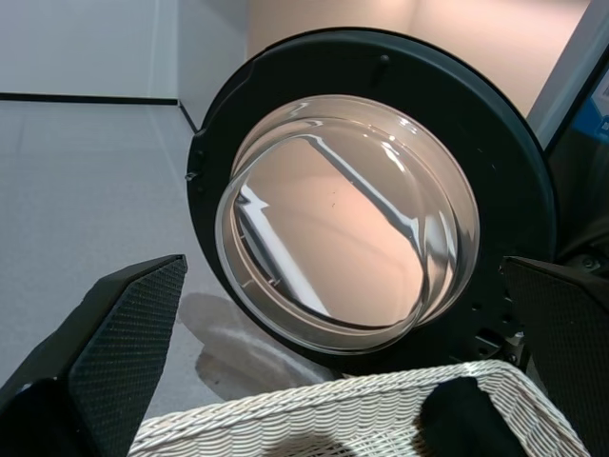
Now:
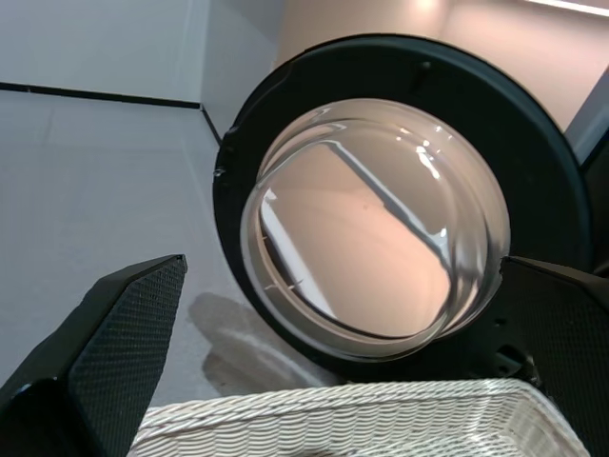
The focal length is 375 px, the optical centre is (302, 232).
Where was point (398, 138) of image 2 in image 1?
[364, 134]
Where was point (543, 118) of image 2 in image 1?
[503, 106]
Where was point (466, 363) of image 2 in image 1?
[448, 347]
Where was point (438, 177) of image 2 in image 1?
[405, 172]
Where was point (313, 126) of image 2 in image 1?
[279, 125]
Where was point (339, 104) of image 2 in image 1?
[302, 102]
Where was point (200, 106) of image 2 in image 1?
[177, 102]
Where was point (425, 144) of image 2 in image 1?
[391, 139]
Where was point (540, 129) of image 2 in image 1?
[501, 118]
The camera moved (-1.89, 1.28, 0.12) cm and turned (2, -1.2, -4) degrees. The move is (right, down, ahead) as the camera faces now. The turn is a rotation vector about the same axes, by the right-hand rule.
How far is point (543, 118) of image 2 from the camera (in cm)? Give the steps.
In image 1: (503, 106)
Lens distortion: small
Corrected for the turn = (503, 106) rotated by (-2, 1.2, 4) degrees = (519, 134)
Parallax in x = 519 - 543 = -24 px
Pixels from centre = 519 - 302 = 217 px
Depth = (focal length · move right - pixels from centre · move ahead) / parallax = (375 · (-1.89) - 217 · 0.12) / (-24) = (-708.75 - 26.04) / (-24) = -734.79 / (-24) = 30.6 cm
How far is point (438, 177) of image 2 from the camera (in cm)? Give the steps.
In image 1: (405, 172)
Lens distortion: small
Corrected for the turn = (405, 172) rotated by (-2, 1.2, 4) degrees = (416, 193)
Parallax in x = 416 - 438 = -22 px
Pixels from centre = 416 - 302 = 114 px
Depth = (focal length · move right - pixels from centre · move ahead) / parallax = (375 · (-1.89) - 114 · 0.12) / (-22) = (-708.75 - 13.68) / (-22) = -722.43 / (-22) = 32.8 cm
